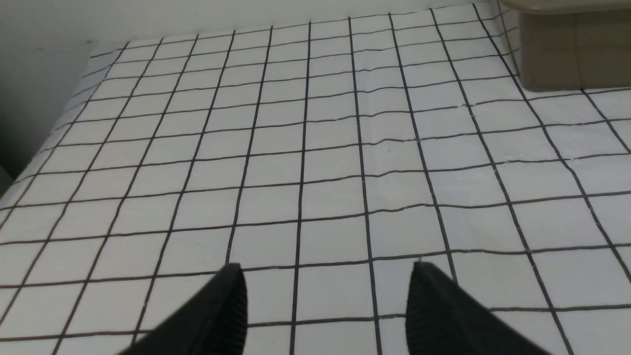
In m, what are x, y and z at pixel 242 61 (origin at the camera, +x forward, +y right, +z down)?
(0.502, -0.084, -0.137)

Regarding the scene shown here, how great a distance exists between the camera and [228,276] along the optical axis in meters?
0.104

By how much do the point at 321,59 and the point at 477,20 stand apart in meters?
0.181

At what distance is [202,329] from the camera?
0.270 ft

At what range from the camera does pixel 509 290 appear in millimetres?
257

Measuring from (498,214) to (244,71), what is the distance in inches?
12.22

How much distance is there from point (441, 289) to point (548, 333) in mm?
177

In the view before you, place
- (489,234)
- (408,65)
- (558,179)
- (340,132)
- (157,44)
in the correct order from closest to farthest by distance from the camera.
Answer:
(489,234), (558,179), (340,132), (408,65), (157,44)

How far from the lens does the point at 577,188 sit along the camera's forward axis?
1.001 ft

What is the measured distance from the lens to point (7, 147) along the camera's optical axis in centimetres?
72.1

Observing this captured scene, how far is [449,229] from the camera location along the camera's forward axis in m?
0.293

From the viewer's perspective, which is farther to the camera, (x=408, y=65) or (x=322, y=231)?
(x=408, y=65)

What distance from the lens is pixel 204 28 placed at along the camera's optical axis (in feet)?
1.862

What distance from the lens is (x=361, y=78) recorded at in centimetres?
44.5

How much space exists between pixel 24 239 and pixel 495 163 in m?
0.358

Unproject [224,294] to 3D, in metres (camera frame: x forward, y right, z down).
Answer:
(0.095, -0.020, 0.024)

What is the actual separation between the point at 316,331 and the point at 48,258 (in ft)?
0.676

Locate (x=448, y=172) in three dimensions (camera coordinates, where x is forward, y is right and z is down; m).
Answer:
(0.332, 0.098, -0.008)

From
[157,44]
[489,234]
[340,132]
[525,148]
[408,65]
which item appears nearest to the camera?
[489,234]

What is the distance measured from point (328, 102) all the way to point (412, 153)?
10.9 cm

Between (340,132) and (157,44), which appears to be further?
(157,44)

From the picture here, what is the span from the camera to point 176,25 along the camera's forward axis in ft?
1.854
